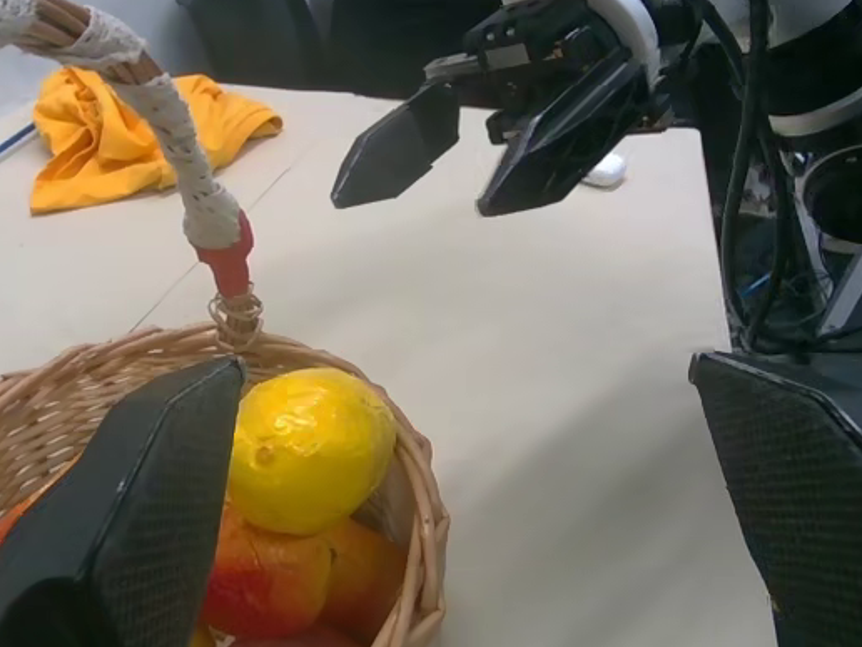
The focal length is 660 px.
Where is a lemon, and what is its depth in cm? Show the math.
Position in the image: (314, 430)
Edges: (300, 533), (325, 368)
Span in the image = √((325 − 300)² + (533 − 368)²) = 167 px
Physical span ≈ 5.9 cm
Distance from the camera = focal length × physical span ÷ span in the image = 660 × 5.9 ÷ 167 = 23.3 cm
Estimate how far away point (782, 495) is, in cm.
7.9
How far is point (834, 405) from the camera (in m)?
0.072
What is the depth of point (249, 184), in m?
0.634
